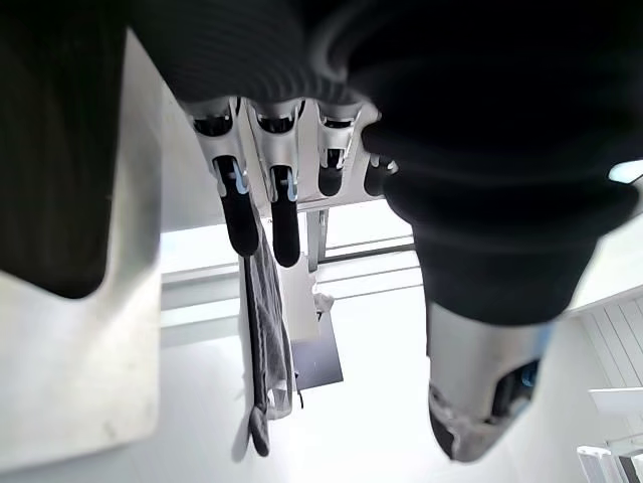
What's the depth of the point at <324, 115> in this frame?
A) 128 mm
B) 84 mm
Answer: A)
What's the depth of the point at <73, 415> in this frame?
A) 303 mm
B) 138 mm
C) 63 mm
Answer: C)
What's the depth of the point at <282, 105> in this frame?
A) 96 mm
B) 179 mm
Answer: A)
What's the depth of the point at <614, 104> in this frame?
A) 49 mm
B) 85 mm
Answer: A)
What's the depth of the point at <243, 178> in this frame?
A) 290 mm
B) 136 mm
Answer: B)
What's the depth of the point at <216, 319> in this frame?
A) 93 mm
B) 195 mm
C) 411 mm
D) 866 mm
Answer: B)
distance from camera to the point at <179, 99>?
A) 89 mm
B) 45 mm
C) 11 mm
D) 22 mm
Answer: A)
